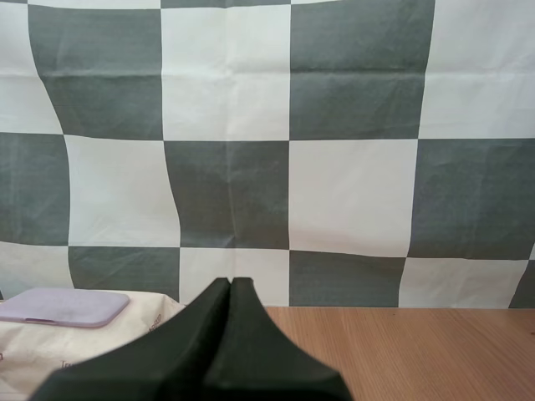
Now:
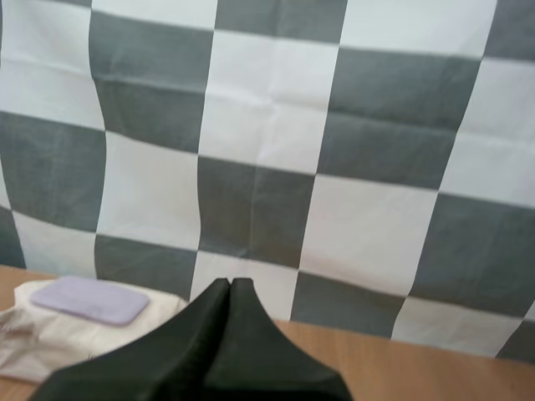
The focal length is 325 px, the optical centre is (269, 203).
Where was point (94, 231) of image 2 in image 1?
[66, 244]
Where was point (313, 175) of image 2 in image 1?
[286, 143]
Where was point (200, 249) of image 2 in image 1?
[182, 245]
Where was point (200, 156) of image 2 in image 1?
[166, 143]
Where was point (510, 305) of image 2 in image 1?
[513, 247]
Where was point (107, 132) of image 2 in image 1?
[65, 135]
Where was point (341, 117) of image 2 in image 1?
[305, 76]
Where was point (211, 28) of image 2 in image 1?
[158, 8]
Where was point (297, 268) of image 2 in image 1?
[287, 248]
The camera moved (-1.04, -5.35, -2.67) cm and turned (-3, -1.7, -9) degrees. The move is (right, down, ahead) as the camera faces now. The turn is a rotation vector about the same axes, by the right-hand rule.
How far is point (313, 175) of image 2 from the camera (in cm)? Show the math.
Same point in image 1: (286, 143)
Lens distortion: small
Without the rotation = (286, 143) rotated by (3, 1.7, 9) degrees = (307, 129)
Shift in y = 129 - 175 = -46 px
Pixels from centre = 129 - 203 = -74 px
Depth = (focal length * move down - pixels from centre * move ahead) / shift = (325 * (-5.35) - (-74) * (-2.67)) / (-46) = (-1738.75 - 197.58) / (-46) = -1936.33 / (-46) = 42.1 cm
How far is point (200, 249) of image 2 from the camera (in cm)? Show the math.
Same point in image 1: (182, 245)
Lens distortion: small
Without the rotation = (182, 245) rotated by (3, 1.7, 9) degrees = (188, 214)
Shift in y = 214 - 249 = -35 px
Pixels from centre = 214 - 203 = 11 px
Depth = (focal length * move down - pixels from centre * move ahead) / shift = (325 * (-5.35) - 11 * (-2.67)) / (-35) = (-1738.75 - (-29.37)) / (-35) = -1709.38 / (-35) = 48.8 cm
